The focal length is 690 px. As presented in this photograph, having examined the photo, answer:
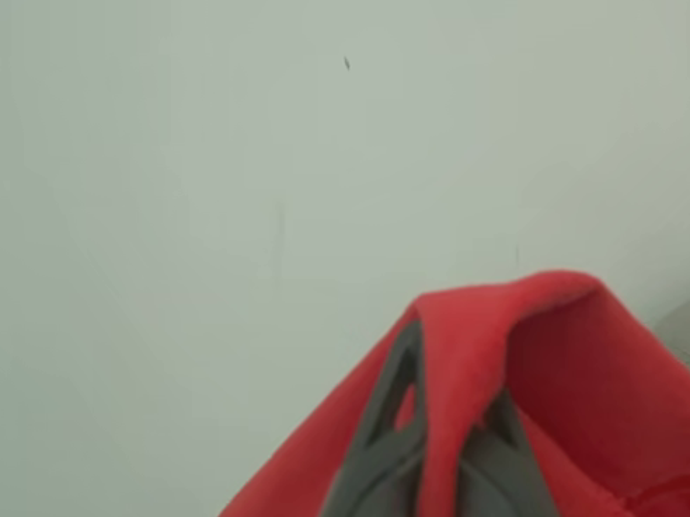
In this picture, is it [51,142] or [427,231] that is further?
[427,231]

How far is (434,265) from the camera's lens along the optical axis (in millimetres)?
665

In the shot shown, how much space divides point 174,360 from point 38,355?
4.01 inches

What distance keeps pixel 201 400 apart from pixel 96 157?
217 millimetres

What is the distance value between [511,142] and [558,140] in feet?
0.20

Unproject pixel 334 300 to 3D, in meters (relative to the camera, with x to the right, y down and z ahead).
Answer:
(-0.008, 0.040, 0.632)

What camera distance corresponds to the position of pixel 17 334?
53.9 centimetres

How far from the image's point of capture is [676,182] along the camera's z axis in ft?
2.50

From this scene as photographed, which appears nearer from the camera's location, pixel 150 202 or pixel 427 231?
pixel 150 202

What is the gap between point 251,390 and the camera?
2.038ft

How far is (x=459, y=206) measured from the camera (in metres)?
0.66

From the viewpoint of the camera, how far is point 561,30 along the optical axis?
0.66 meters

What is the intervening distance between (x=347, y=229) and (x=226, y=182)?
114 mm

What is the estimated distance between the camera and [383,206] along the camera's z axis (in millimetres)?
630

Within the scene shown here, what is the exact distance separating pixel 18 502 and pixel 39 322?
0.501ft

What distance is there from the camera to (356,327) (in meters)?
0.65

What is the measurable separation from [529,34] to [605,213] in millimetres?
215

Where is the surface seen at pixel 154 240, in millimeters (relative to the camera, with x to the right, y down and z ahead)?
(-147, -13, 563)

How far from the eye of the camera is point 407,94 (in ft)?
2.02

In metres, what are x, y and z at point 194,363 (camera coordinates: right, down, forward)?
(-0.127, 0.091, 0.596)

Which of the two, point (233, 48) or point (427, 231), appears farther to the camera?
point (427, 231)
